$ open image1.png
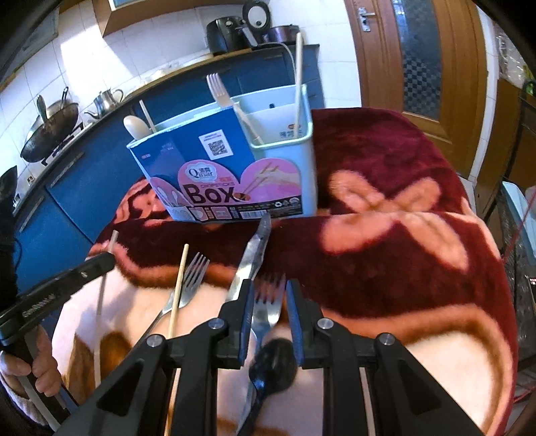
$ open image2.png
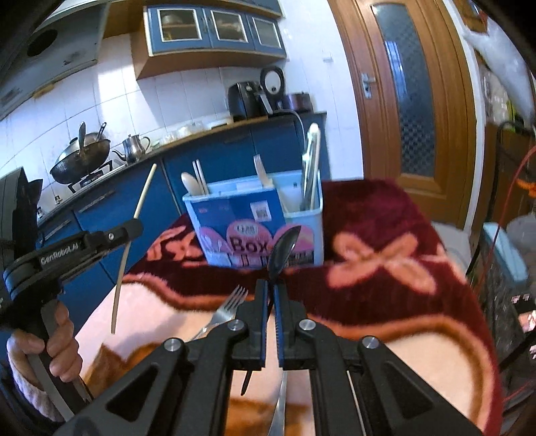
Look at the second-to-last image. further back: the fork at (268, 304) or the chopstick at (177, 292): chopstick
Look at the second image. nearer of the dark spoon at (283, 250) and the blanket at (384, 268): dark spoon
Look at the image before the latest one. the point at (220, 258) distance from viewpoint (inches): 7.3
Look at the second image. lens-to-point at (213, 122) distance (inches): 40.4
